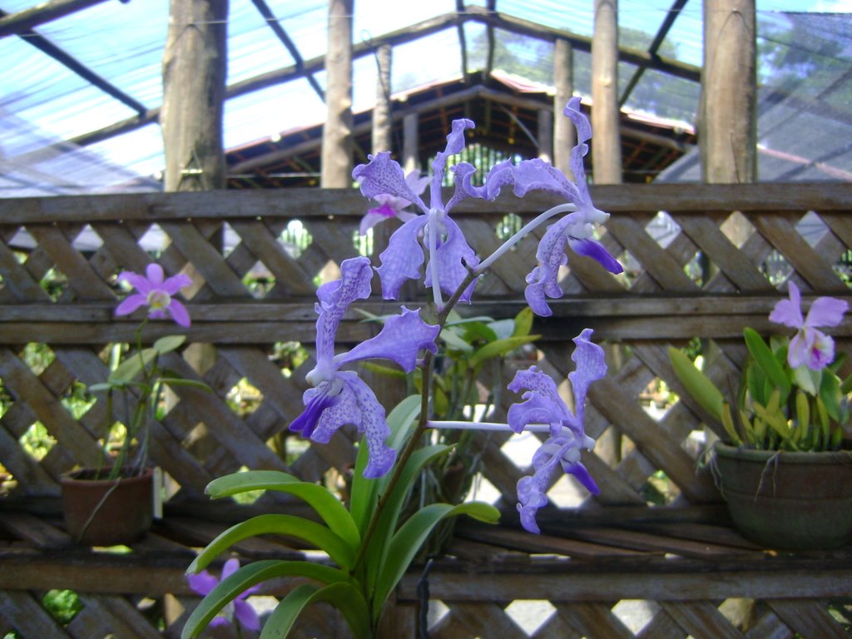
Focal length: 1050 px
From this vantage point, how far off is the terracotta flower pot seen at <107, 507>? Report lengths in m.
~1.438 metres

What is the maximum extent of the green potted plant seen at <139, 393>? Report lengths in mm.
~403 millimetres

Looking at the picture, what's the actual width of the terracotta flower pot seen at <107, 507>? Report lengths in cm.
~12.4 centimetres

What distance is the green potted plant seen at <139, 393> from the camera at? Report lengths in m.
~1.603 metres

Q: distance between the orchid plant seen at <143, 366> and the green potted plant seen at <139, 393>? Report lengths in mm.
~139 millimetres

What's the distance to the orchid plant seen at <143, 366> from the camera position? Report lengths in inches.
~58.2 inches

